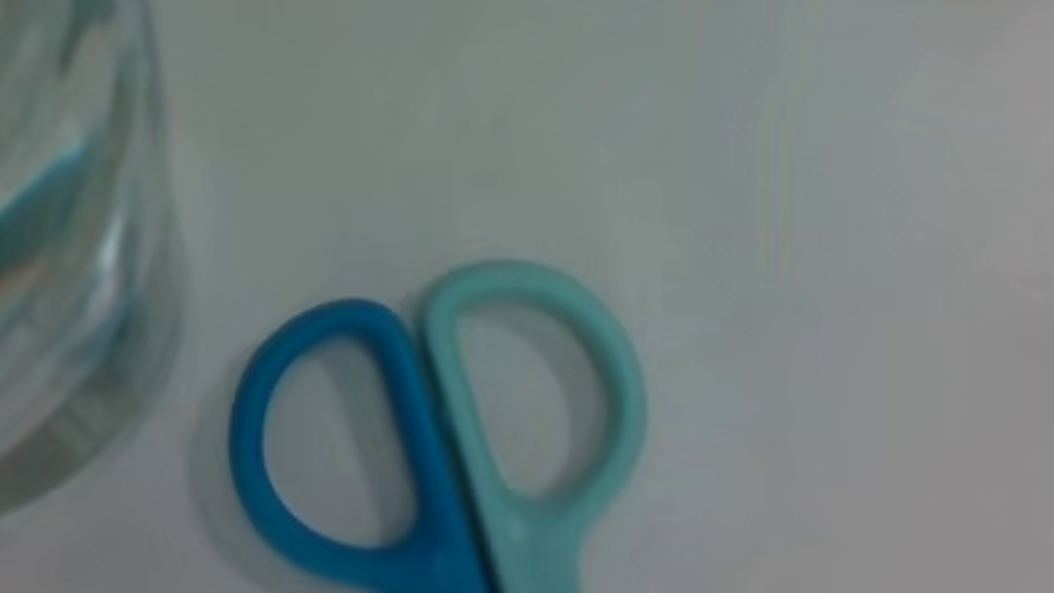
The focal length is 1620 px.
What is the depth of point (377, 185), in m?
0.219
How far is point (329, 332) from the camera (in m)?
0.212
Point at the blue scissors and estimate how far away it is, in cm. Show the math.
Location: (484, 583)
Edges: (244, 504), (604, 504)
Size in the image = 604 - 244 = 360 px
True size ~ 4.6 cm
Depth = focal length * true size / size in the image = 1620 * 4.6 / 360 = 20.7 cm
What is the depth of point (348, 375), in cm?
21.2
